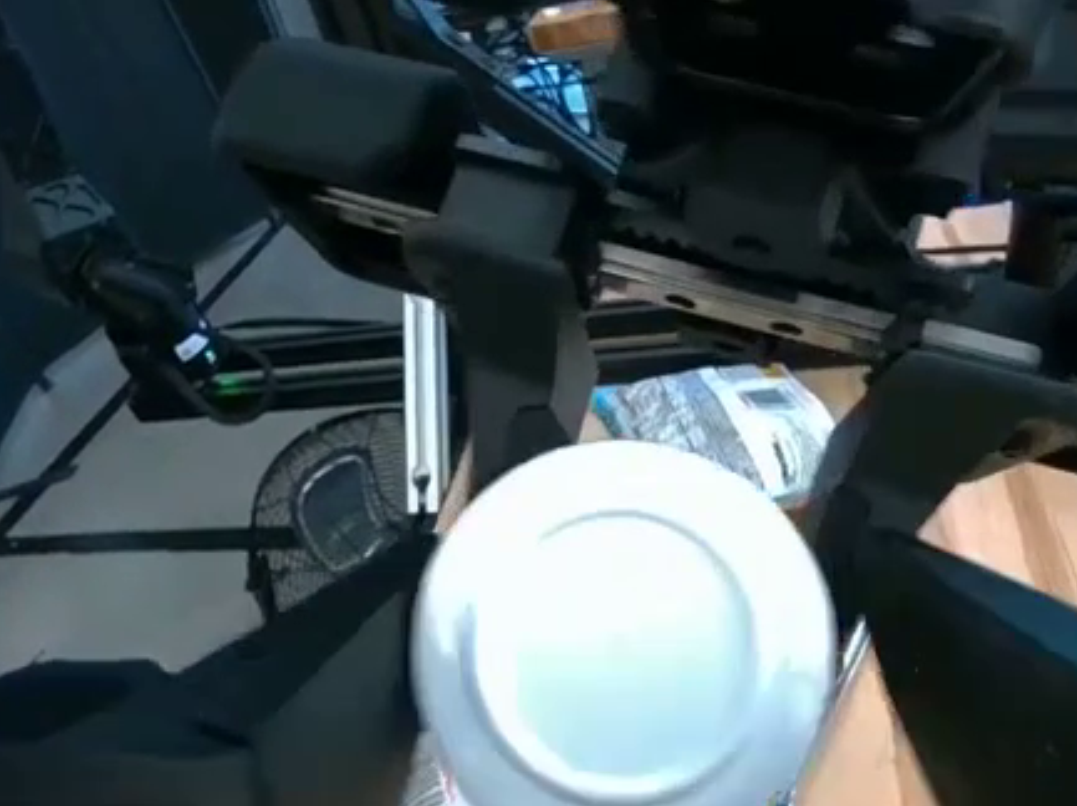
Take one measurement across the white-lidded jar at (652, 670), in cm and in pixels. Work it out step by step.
Actual size ~ 4.4 cm
Endpoints: (434, 561), (810, 749)
Size in the image = sqrt((810 - 434)**2 + (749 - 561)**2) = 420 px
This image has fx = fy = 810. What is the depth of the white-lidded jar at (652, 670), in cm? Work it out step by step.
Distance = focal length * actual size / size in the image = 810 * 4.4 / 420 = 8.5 cm
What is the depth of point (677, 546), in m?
0.086
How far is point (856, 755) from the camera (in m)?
0.312
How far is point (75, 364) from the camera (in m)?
2.768
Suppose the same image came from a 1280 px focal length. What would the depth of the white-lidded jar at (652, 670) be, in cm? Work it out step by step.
Distance = focal length * actual size / size in the image = 1280 * 4.4 / 420 = 13.4 cm
